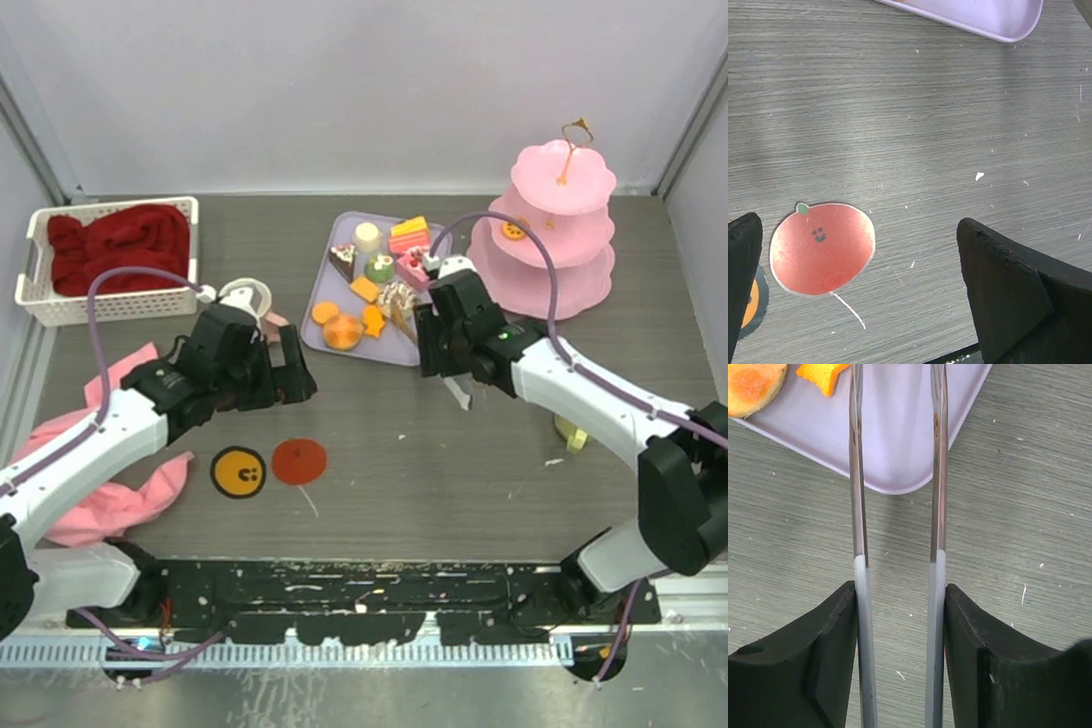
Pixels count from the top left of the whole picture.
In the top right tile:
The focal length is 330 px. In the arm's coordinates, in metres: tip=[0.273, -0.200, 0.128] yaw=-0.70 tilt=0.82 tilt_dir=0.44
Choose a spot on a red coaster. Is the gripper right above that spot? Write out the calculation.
Red coaster: at (822, 246)
Spot straight below the gripper: (800, 187)
Offset right in the image ≈ 0.018 m
Offset up in the image ≈ -0.050 m
Image right, in the arm's axes = (cos(yaw), sin(yaw)) = (cos(-0.70), sin(-0.70)) = (0.765, -0.644)
Image up, in the arm's axes = (-sin(yaw), cos(yaw)) = (0.644, 0.765)
Move = offset right × image right + offset up × image up = 0.018 × (0.765, -0.644) + (-0.050) × (0.644, 0.765) = (-0.018, -0.050) m
Target = tip + move = (0.273, -0.200) + (-0.018, -0.050) = (0.255, -0.250) m
Distance to move = √((-0.018)² + (-0.050)²) = 0.053 m
Lined up (within 0.02 m)? 0.053 ≥ 0.02, so no
